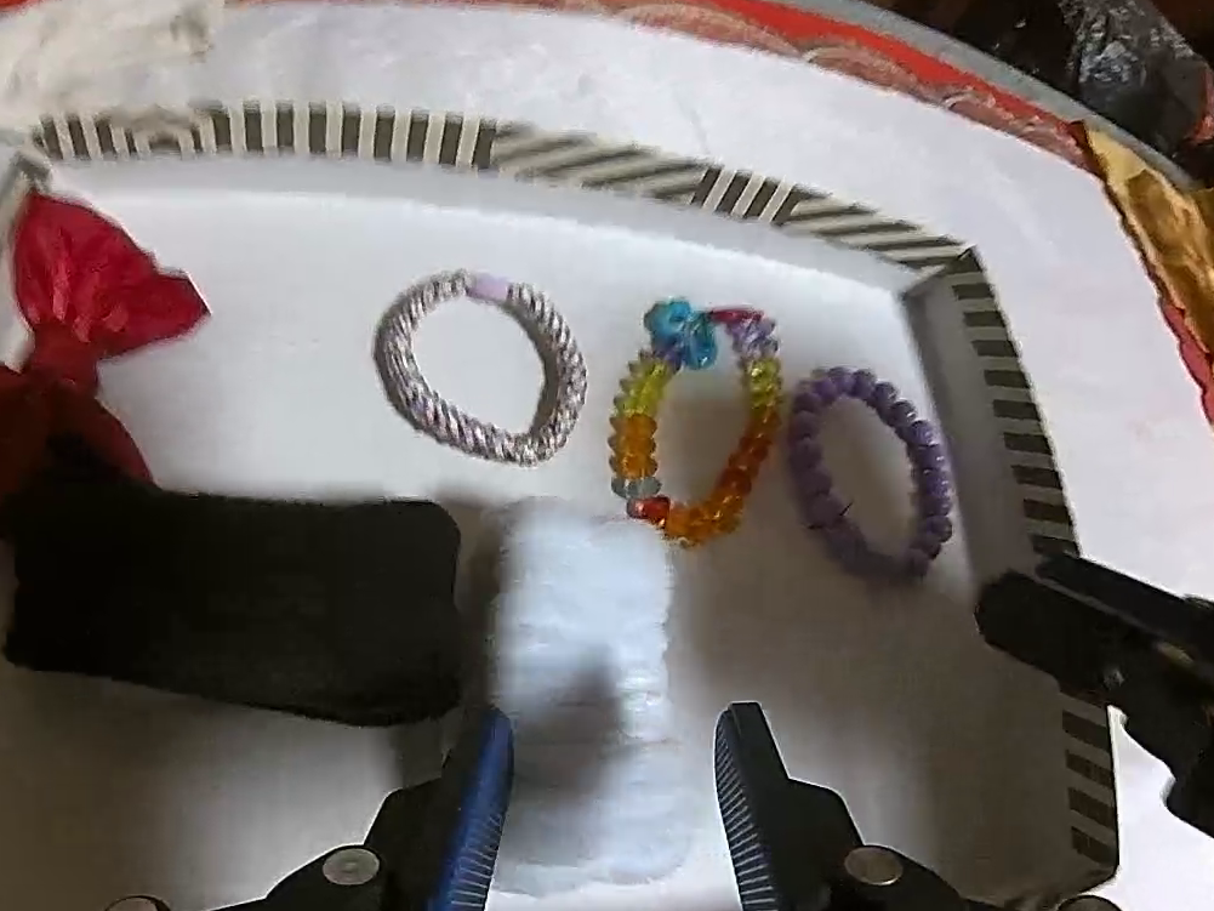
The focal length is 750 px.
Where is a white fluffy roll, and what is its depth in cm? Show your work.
Location: (587, 643)
Opposite edges: (585, 514), (602, 885)
Span in the image = sqrt((602 - 585)^2 + (885 - 514)^2) = 371 px
Actual span: about 7.8 cm
Depth = focal length * actual span / span in the image = 750 * 7.8 / 371 = 15.8 cm
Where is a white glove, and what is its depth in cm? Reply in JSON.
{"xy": [72, 36], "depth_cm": 19.7}
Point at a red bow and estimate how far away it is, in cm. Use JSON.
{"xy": [35, 376], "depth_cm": 14.0}
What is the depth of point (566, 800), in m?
0.14
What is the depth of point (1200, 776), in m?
0.09
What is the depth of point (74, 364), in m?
0.15
